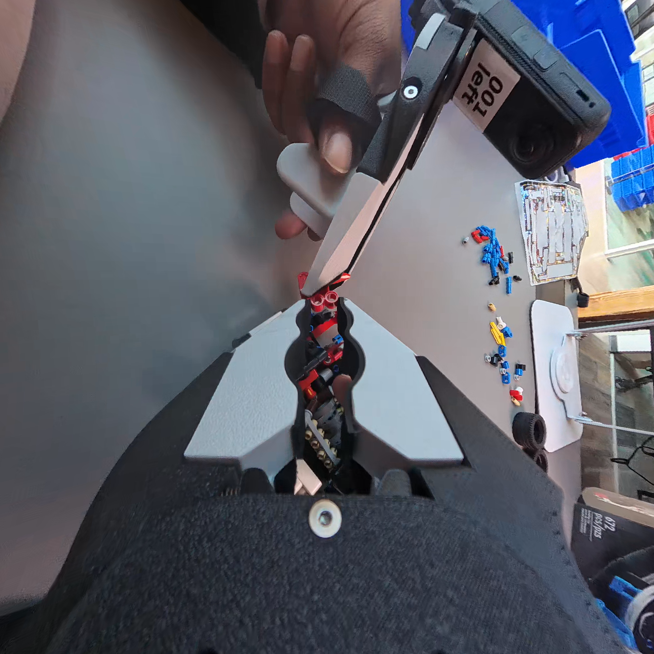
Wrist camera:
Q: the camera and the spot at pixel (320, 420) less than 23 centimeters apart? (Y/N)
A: Y
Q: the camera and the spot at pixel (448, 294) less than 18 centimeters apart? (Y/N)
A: N
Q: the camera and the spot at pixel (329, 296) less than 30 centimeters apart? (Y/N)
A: Y
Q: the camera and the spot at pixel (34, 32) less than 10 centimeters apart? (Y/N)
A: N
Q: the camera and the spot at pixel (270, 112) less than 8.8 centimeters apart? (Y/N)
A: N
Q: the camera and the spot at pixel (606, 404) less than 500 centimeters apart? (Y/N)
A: Y
